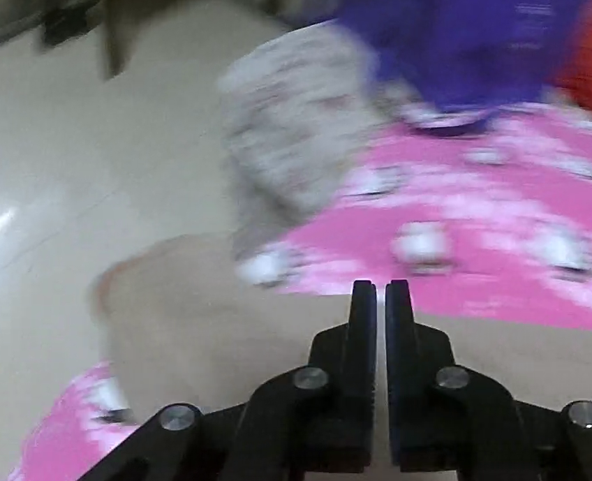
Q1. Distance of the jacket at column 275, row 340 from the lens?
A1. About 21.6 centimeters

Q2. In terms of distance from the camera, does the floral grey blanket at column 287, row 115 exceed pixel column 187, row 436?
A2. Yes

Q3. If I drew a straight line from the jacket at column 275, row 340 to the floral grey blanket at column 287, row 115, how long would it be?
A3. About 32.8 centimeters

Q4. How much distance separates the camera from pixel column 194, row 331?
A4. About 22.9 centimeters

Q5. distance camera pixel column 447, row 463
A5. About 7.1 centimeters

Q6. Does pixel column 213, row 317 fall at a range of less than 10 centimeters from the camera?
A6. No

